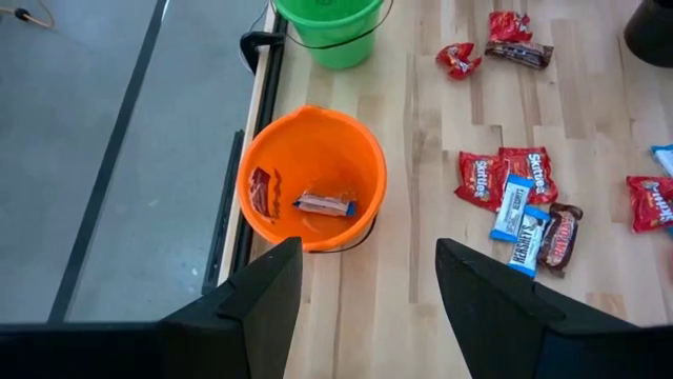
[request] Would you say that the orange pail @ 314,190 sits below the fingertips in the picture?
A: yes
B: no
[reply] B
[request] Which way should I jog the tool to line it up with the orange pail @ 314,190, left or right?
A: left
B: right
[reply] A
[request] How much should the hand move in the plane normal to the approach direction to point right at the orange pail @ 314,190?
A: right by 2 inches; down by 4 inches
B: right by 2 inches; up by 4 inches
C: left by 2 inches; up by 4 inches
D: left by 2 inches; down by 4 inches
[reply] D
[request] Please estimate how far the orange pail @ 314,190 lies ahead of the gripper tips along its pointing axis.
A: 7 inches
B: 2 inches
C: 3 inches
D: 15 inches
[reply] D
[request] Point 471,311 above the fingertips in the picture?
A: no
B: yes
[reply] A
